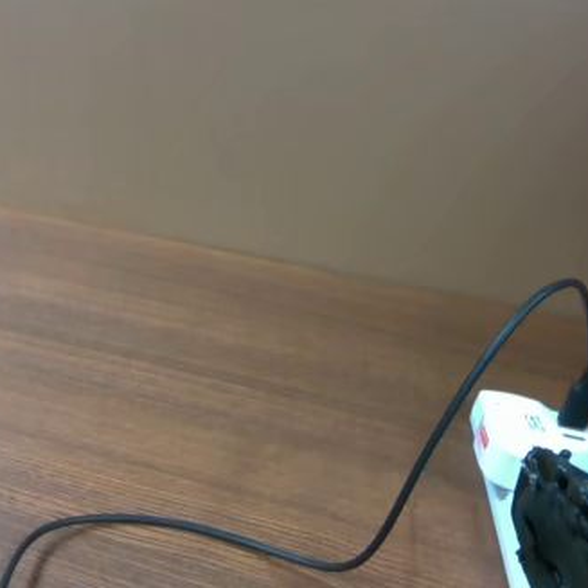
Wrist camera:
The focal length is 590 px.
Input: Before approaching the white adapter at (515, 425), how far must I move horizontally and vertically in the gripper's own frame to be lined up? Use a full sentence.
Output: The in-plane displacement from the gripper axis to the white adapter at (515, 425) amounts to 158 mm to the right and 150 mm down.
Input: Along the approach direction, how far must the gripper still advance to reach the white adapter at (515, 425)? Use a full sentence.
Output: Along the gripper's pointing direction, the white adapter at (515, 425) lies ahead of the fingertips by 192 mm.
